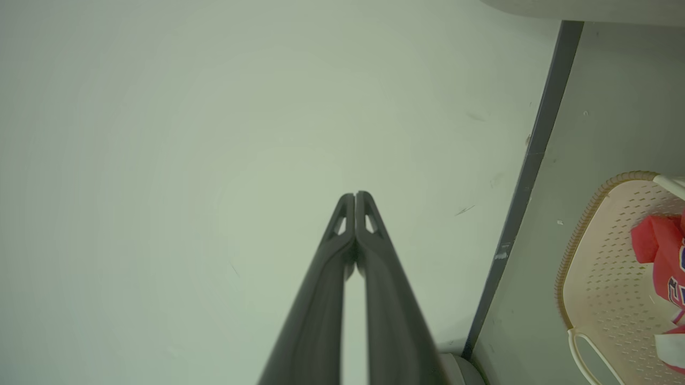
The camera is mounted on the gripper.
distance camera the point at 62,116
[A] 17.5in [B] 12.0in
[A]

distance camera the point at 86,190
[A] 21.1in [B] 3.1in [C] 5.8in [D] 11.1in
[A]

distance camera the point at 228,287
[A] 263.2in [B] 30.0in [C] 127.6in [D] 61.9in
[B]

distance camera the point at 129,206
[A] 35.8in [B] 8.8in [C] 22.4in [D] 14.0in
[C]

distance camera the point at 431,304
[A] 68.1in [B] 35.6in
[B]

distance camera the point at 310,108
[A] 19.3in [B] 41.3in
[A]

